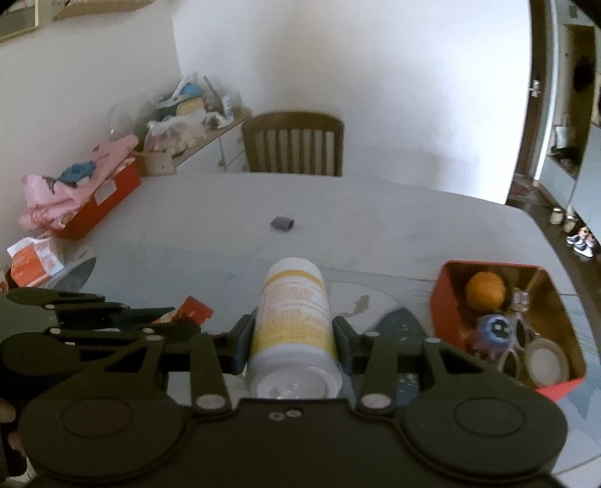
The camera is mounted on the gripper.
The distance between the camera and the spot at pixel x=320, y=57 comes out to 94 cm.
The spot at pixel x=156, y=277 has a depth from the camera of 42 cm.
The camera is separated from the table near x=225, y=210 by 56 cm.
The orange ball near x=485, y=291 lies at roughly 28 cm from the camera.
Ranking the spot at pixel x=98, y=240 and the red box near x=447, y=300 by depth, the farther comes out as the spot at pixel x=98, y=240.
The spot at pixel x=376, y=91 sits 98 cm from the camera.
